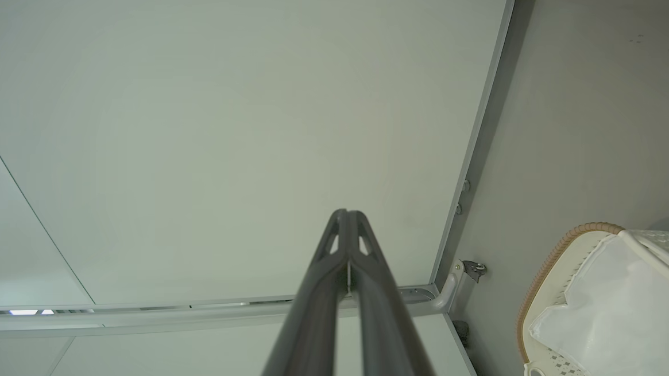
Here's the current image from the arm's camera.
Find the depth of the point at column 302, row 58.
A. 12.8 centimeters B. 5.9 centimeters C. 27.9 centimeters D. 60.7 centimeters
D.
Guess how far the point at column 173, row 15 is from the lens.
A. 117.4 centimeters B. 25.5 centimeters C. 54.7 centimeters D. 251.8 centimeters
C.
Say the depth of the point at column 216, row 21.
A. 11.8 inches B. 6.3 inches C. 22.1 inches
C.
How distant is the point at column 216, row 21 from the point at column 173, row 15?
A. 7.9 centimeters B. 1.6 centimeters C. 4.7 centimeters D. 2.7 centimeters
A.
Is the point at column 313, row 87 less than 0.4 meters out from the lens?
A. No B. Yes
A.
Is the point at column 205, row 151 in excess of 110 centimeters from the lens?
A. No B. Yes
A.
